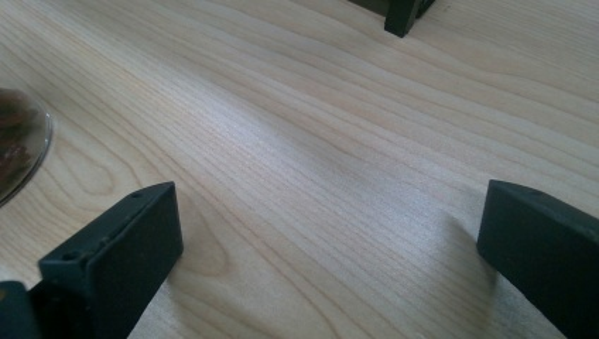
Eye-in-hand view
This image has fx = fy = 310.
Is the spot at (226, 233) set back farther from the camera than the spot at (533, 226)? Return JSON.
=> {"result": true}
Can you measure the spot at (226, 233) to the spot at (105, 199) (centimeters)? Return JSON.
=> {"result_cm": 4.4}
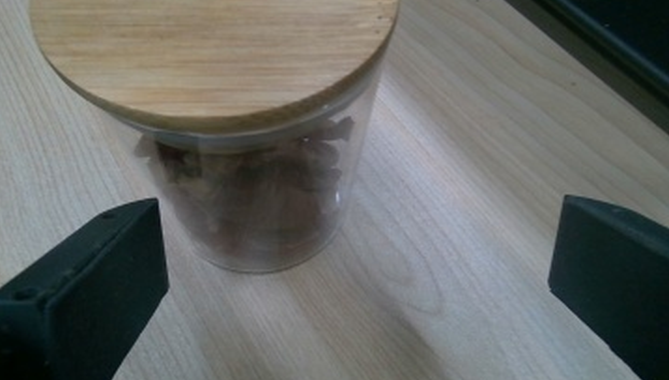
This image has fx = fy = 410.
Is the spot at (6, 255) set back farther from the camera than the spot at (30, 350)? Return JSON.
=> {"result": true}
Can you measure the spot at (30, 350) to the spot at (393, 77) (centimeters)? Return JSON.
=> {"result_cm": 16.0}
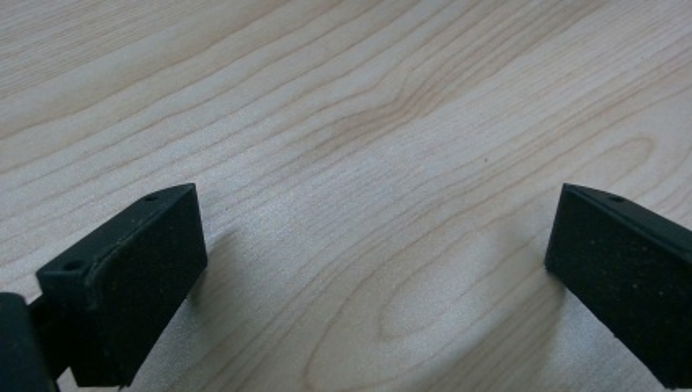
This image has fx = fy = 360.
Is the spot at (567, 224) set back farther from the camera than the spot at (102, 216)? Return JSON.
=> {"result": false}
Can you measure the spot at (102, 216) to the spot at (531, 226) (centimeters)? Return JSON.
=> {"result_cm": 12.3}
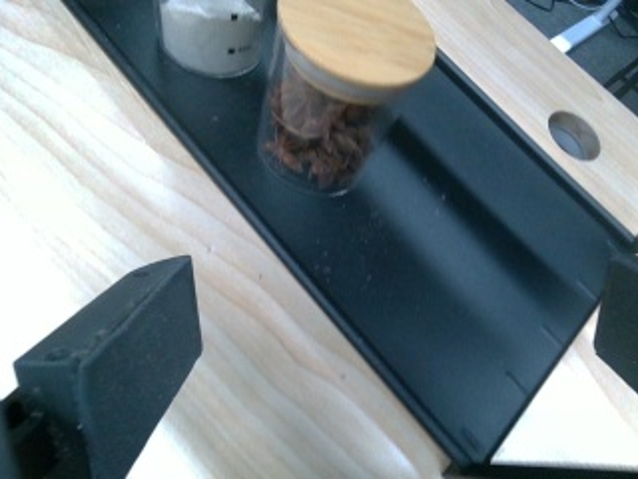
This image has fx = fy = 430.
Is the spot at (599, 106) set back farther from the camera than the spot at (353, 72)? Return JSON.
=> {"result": true}
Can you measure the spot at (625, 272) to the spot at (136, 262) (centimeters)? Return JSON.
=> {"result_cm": 19.9}
